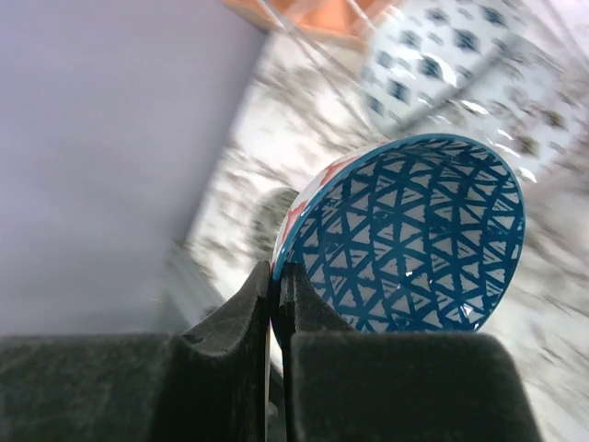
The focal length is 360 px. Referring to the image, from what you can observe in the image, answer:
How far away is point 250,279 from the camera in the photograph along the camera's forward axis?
119mm

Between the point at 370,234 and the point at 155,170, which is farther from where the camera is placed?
the point at 155,170

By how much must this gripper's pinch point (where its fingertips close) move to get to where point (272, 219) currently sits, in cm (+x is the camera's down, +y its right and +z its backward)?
(-2.2, -2.5, -34.0)

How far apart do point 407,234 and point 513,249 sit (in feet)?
0.168

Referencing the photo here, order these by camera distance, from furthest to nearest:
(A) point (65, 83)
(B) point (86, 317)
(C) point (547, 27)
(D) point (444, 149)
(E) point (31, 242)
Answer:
(B) point (86, 317) > (E) point (31, 242) > (A) point (65, 83) > (C) point (547, 27) > (D) point (444, 149)

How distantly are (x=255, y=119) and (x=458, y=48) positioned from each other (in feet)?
1.420

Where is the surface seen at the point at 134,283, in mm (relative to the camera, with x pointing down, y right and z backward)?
(121, -322, -720)

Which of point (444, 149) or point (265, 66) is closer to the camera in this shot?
point (444, 149)

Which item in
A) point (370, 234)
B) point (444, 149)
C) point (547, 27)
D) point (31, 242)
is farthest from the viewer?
point (31, 242)

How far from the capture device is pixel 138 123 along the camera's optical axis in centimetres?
57.4

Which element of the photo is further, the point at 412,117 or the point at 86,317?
the point at 86,317

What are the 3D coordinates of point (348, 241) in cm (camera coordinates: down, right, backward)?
(1.0, 2.7, -19.0)

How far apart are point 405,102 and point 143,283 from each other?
662 millimetres

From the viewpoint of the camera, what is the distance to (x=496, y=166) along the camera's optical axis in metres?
0.162

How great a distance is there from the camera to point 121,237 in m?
0.654

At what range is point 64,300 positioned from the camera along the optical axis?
2.152 ft

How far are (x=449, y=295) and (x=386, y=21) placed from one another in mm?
158

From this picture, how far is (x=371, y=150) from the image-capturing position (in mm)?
135

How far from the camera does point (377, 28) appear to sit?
213 millimetres

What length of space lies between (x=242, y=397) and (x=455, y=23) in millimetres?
221

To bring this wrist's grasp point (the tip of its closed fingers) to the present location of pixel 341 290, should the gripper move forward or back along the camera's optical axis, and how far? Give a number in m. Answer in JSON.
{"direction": "forward", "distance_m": 0.041}

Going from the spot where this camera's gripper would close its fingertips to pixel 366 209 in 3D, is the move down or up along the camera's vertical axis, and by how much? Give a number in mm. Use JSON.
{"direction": "up", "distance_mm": 25}

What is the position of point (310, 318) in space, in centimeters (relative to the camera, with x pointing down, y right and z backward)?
(2.3, 0.3, -8.6)

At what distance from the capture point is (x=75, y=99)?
1.685ft

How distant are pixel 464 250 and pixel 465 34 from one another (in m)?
0.120

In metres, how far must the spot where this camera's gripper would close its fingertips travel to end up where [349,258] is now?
0.055

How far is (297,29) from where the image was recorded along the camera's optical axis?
51.0cm
